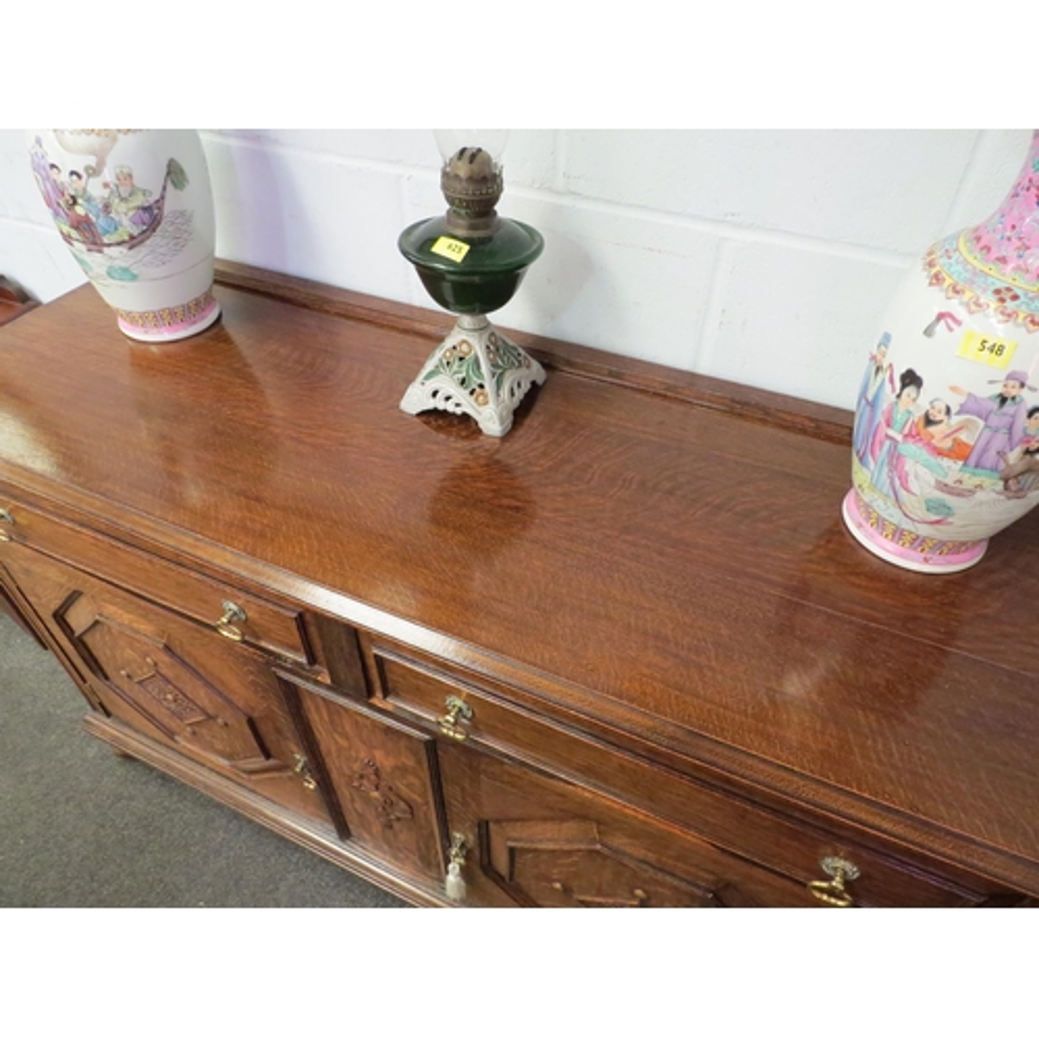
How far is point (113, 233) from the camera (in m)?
0.766
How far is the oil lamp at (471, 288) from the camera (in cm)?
68.0
